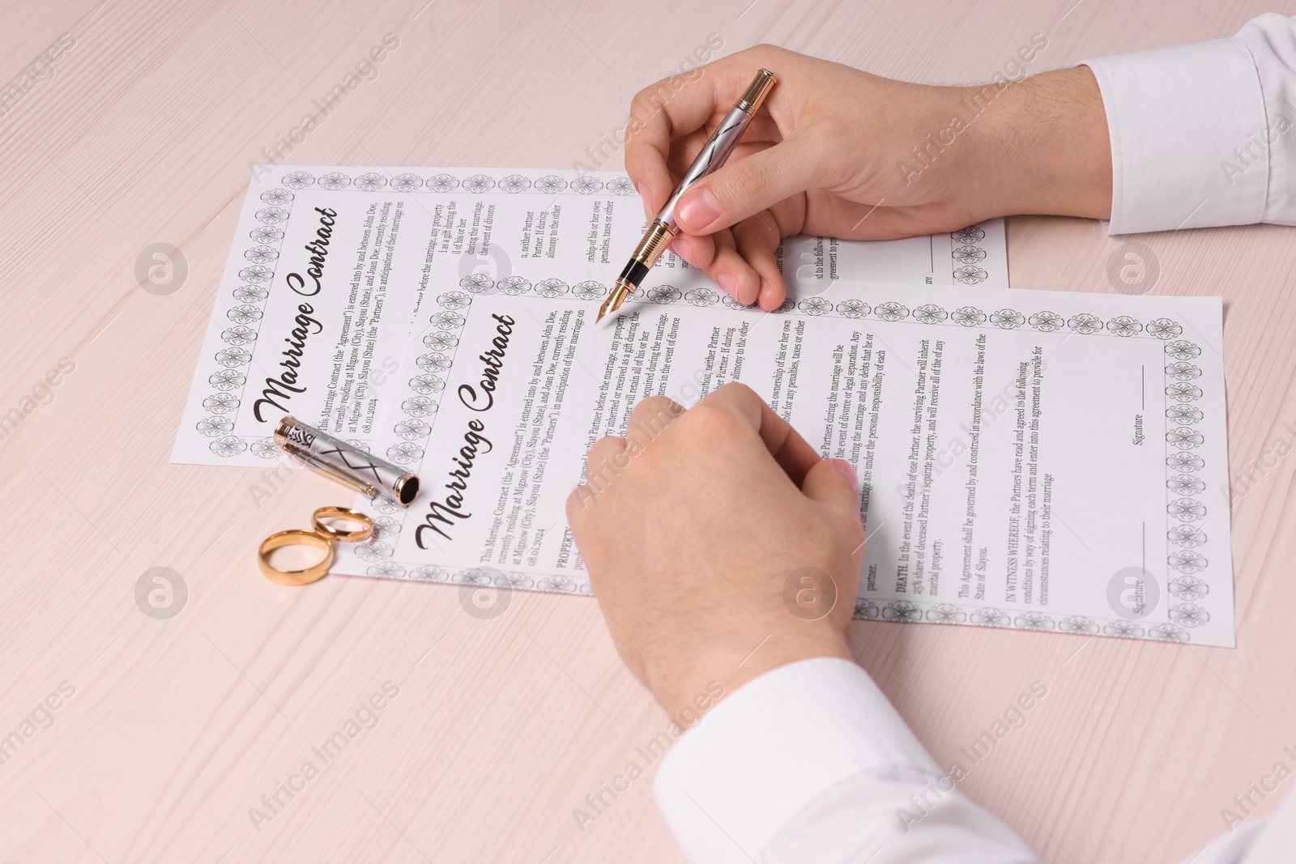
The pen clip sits 51.8 centimetres from the camera.
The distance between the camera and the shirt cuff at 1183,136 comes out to 56.1 centimetres.
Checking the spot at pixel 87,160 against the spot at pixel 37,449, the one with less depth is the spot at pixel 37,449.
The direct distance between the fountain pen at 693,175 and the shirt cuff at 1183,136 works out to 18.5 centimetres.
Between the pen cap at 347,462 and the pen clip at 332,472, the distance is 0.6 centimetres.
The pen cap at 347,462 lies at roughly 51.7 centimetres from the camera.
